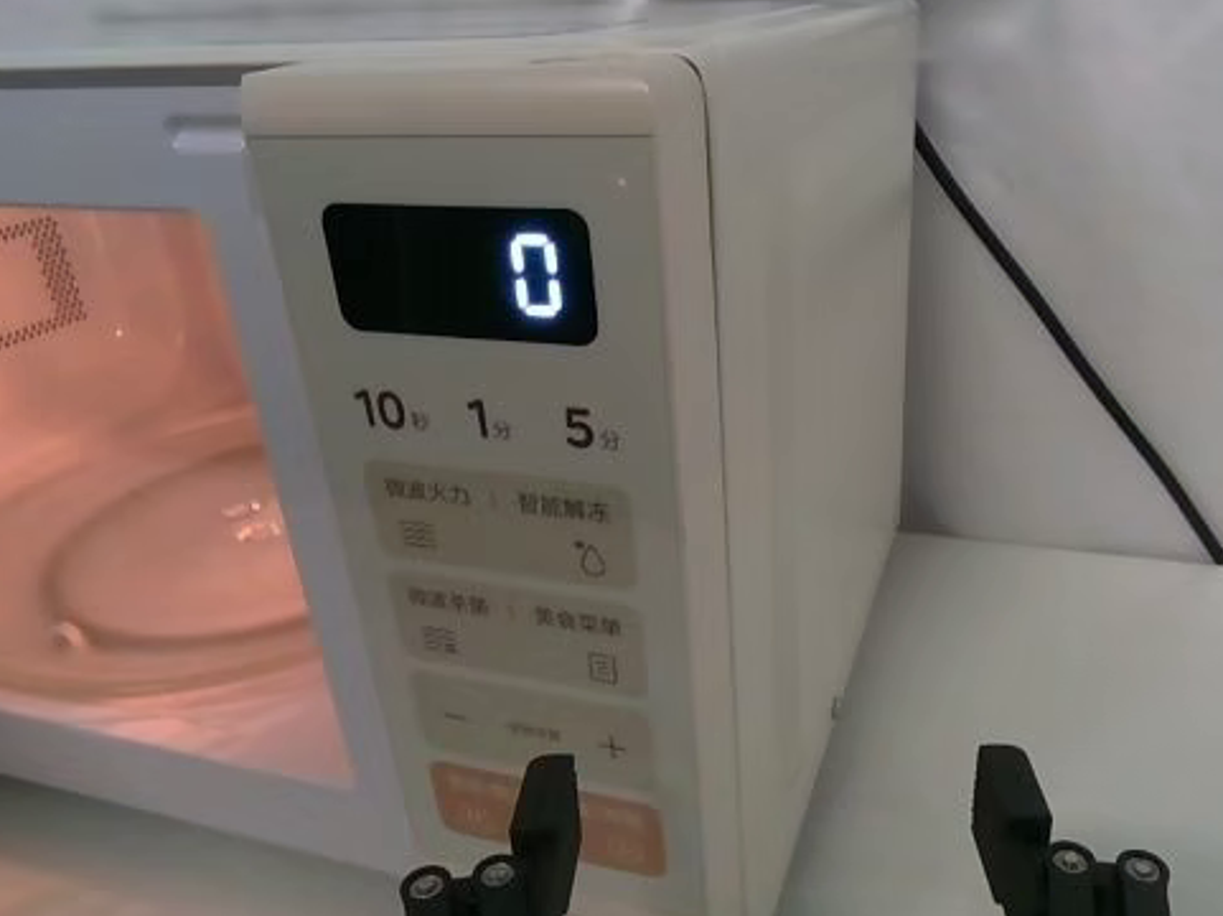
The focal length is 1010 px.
Grasp planning: width of the display? Use centimeters. No need to be exact. Approximately 2 cm.
